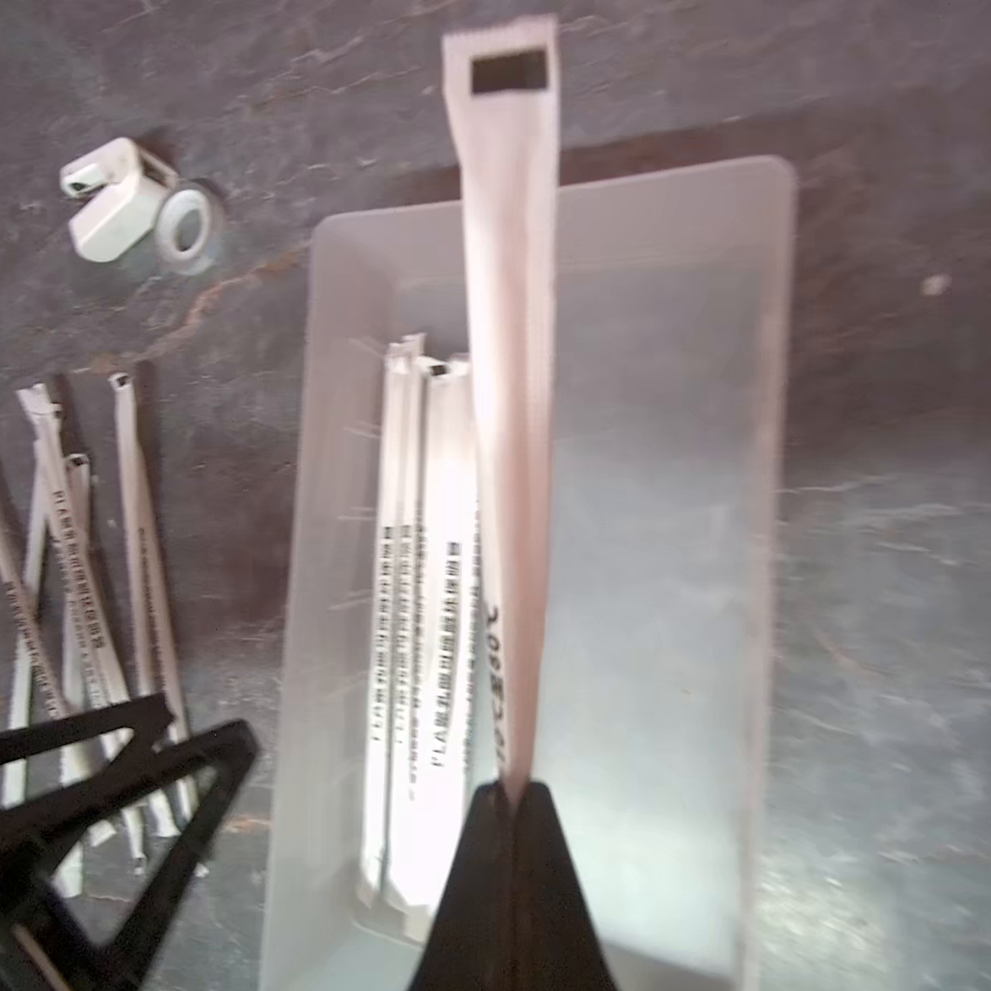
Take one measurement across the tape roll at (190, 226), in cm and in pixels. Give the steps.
Actual span ≈ 4.8 cm
Edges: (180, 272), (198, 185)
Span in pixels = √((198 − 180)² + (272 − 185)²) = 89 px
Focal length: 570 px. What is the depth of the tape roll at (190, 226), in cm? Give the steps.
Distance = focal length × actual span / span in pixels = 570 × 4.8 / 89 = 30.7 cm
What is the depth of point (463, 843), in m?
0.079
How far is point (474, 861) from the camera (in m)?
0.076
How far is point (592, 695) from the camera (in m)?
0.233
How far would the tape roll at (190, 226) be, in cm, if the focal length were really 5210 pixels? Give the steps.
Distance = focal length × actual span / span in pixels = 5210 × 4.8 / 89 = 281.0 cm
